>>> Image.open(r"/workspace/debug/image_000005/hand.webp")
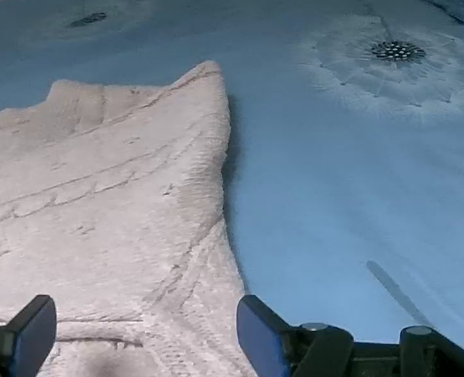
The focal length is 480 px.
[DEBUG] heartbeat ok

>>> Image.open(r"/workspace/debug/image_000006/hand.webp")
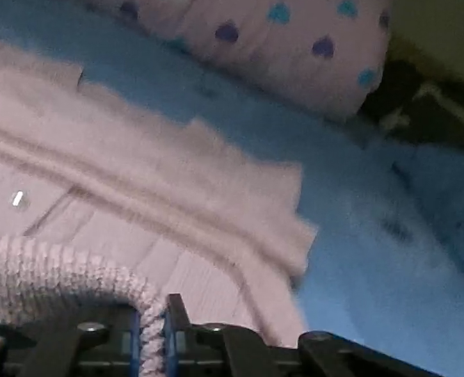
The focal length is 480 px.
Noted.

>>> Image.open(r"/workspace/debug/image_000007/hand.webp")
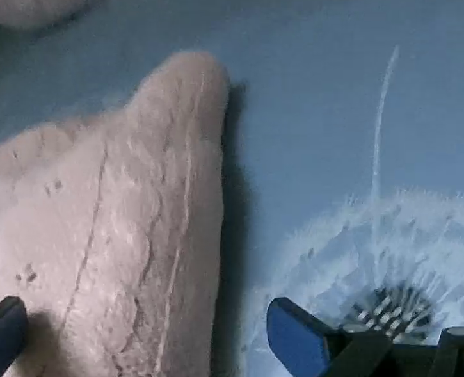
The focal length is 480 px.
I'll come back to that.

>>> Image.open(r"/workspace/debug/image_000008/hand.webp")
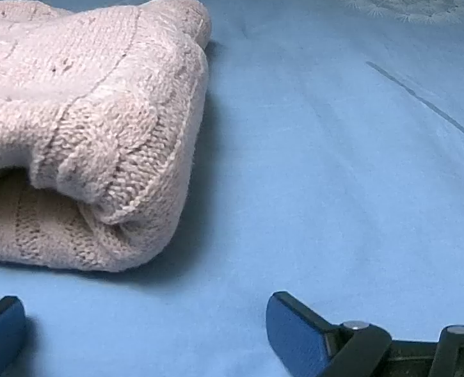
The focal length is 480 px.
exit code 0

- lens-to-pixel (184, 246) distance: 7.3 inches
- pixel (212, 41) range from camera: 14.3 inches
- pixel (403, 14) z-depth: 17.2 inches
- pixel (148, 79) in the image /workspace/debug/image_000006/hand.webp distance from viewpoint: 26.9 inches
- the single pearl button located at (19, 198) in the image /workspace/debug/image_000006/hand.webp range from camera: 11.5 inches
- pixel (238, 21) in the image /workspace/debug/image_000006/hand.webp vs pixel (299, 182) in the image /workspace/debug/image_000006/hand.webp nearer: Pixel (299, 182) in the image /workspace/debug/image_000006/hand.webp
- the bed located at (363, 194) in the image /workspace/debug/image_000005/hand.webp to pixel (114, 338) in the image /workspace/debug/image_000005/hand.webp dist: 6.0 inches
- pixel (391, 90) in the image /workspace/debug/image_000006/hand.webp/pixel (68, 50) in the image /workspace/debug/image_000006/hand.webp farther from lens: Pixel (391, 90) in the image /workspace/debug/image_000006/hand.webp
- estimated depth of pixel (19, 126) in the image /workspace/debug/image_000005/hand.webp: 13.0 inches
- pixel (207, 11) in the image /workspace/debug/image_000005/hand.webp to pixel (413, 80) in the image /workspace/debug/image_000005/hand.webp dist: 10.4 inches
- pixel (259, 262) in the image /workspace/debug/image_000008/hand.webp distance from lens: 7.1 inches
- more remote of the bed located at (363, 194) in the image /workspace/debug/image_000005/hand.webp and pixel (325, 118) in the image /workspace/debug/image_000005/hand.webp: Pixel (325, 118) in the image /workspace/debug/image_000005/hand.webp
